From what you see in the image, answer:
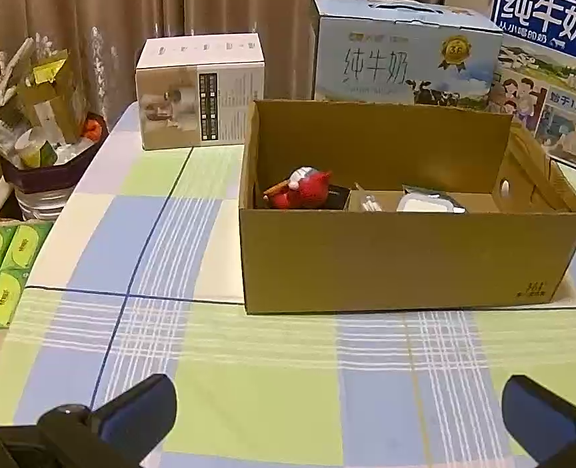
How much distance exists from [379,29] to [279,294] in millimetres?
393

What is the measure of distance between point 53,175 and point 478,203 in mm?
957

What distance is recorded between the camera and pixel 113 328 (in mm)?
465

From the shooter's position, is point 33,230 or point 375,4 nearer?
point 375,4

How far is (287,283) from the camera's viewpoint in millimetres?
454

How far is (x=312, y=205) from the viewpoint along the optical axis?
50.6 centimetres

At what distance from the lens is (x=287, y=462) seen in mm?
361

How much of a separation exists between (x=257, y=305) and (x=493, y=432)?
0.813ft

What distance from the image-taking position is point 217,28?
1.535 metres

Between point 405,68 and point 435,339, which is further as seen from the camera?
point 405,68

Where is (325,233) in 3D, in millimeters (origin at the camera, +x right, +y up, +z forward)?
(31, 0, 416)

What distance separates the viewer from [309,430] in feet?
1.265

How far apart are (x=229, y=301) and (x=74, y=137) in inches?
34.11

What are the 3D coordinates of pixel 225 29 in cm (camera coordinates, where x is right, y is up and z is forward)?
(-21.7, 67.6, 154.7)

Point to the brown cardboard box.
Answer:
(408,263)

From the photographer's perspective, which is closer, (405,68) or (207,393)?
(207,393)

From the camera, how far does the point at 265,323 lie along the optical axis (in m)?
0.476

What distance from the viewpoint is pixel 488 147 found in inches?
23.60
